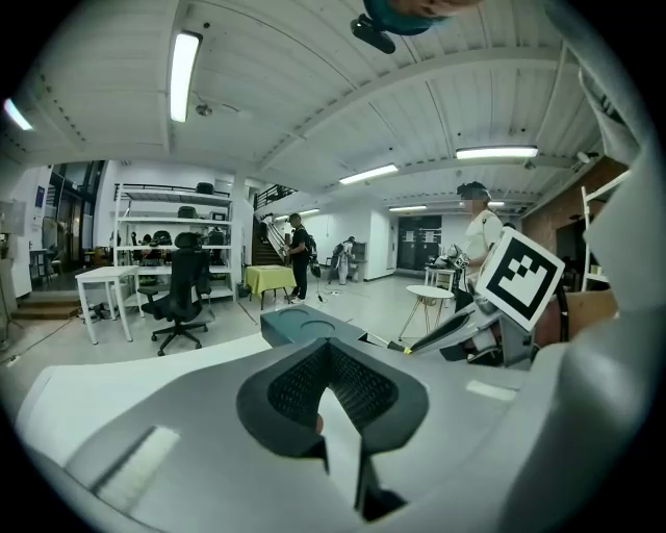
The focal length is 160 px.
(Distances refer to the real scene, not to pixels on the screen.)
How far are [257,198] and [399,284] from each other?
7119 mm

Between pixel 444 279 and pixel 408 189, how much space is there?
296.7cm

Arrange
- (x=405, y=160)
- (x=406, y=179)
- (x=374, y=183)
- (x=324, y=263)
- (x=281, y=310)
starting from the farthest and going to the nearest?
(x=324, y=263)
(x=374, y=183)
(x=406, y=179)
(x=405, y=160)
(x=281, y=310)

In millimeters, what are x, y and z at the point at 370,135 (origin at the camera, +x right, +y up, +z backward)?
(671, 2061, -2066)

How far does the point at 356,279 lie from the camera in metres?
5.104

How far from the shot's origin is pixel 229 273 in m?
2.827

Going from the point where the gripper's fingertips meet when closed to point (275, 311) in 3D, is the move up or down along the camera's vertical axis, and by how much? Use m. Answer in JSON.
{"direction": "down", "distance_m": 0.084}

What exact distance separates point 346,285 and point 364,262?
1124mm

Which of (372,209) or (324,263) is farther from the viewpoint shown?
(324,263)

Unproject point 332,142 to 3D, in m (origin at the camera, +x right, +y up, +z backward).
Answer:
(0.055, 2.102, -2.307)

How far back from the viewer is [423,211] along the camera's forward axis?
555.5 cm

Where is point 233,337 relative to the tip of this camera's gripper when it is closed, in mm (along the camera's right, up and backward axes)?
(-1112, -805, -1437)

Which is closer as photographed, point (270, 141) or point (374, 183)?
point (270, 141)

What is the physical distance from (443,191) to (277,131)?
4.536m

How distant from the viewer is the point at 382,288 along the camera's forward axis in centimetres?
421.6

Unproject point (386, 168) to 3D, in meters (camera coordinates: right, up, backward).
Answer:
(0.980, 1.638, -2.351)

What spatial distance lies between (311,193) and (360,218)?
179.3 centimetres

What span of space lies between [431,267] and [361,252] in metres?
2.478

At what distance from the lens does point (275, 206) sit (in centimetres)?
615.0

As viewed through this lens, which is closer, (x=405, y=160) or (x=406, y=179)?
(x=405, y=160)

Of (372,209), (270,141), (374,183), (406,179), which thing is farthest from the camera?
(372,209)

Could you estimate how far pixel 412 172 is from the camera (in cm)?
276.7

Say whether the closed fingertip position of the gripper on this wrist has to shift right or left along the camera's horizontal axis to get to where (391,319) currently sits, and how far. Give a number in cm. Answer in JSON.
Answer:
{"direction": "right", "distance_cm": 100.9}

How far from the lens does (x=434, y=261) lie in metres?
2.941

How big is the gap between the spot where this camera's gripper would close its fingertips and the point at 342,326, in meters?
0.276

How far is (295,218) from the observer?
2.821 metres

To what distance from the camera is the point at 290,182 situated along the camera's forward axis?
3709 mm
